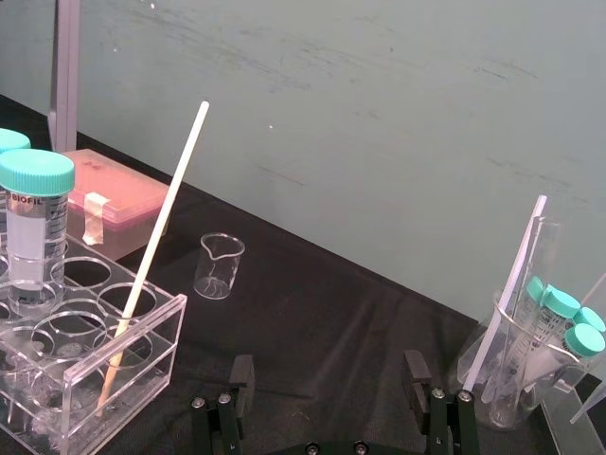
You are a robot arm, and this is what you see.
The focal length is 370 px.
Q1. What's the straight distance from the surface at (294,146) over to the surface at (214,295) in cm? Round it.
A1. 49 cm

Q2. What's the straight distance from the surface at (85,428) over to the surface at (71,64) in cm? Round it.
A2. 42 cm

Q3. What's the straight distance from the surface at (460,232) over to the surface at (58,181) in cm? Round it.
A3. 66 cm

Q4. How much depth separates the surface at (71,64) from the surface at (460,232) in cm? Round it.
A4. 27 cm

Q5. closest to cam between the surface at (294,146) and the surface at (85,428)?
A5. The surface at (85,428)

